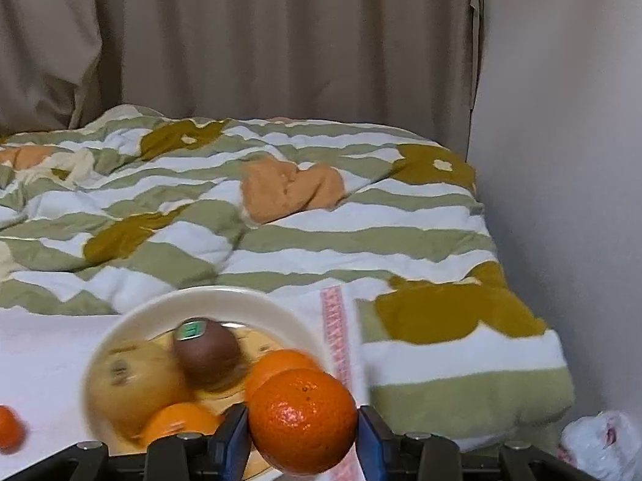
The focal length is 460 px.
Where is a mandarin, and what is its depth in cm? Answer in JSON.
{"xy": [301, 412], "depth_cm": 12.8}
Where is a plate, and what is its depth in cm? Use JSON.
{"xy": [227, 305], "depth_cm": 40.2}
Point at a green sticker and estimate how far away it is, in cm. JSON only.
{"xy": [189, 330], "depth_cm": 34.7}
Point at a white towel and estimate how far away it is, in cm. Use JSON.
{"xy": [16, 357], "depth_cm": 38.0}
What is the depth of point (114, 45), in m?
1.142
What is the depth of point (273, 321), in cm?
39.3
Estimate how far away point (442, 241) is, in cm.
79.5
